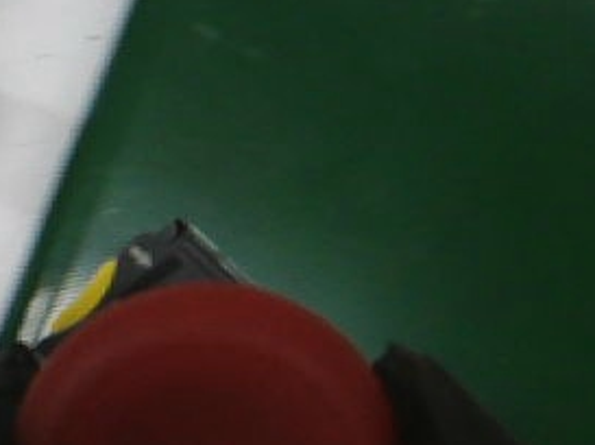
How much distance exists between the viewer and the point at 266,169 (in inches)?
9.00

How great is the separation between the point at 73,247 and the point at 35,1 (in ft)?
0.348

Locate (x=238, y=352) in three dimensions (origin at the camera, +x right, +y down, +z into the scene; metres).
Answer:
(-0.006, 0.012, 0.103)

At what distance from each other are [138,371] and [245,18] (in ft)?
0.471

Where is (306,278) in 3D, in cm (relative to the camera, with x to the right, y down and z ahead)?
(0.2, 1.2, 22.7)

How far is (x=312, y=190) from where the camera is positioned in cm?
23.0

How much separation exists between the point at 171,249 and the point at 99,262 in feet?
0.139

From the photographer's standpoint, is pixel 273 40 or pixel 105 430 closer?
pixel 105 430

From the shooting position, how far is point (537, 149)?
24.1 cm

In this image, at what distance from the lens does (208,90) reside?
0.229 meters

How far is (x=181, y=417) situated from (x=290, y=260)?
0.413ft

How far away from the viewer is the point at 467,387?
0.230 meters

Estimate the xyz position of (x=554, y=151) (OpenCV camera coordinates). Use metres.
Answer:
(0.056, -0.016, 0.242)

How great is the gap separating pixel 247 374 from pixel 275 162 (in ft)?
0.424

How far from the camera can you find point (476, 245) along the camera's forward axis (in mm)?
235

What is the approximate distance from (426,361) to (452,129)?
0.129 meters

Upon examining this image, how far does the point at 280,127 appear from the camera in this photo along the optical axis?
23.1cm

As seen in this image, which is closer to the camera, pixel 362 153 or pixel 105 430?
pixel 105 430

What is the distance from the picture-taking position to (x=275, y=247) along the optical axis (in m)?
0.227

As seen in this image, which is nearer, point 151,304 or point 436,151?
point 151,304

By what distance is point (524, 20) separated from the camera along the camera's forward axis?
245mm
